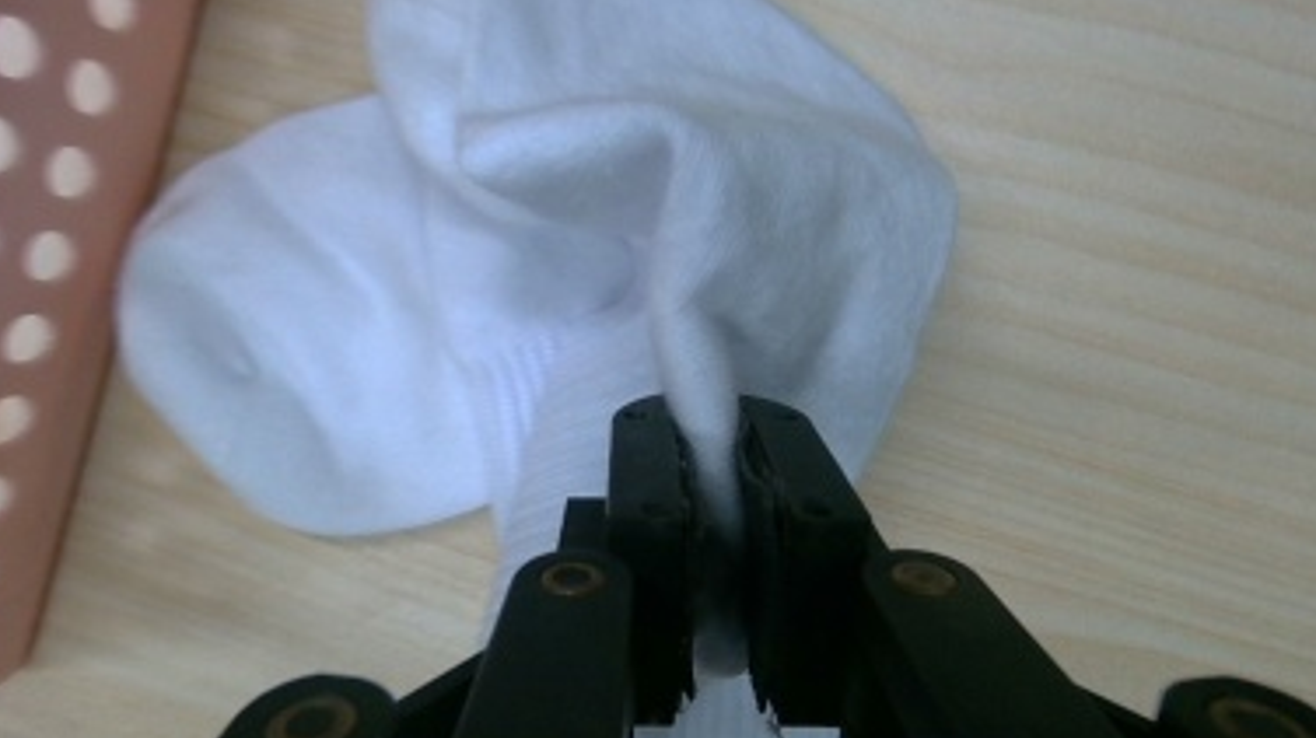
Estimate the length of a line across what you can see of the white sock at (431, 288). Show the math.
Physical size ≈ 14.1 cm
Endpoints: (124, 288), (936, 288)
Size in the image = 936 − 124 = 812 px
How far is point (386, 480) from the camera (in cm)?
14.6
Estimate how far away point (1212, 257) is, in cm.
14.0
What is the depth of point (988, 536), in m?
0.14
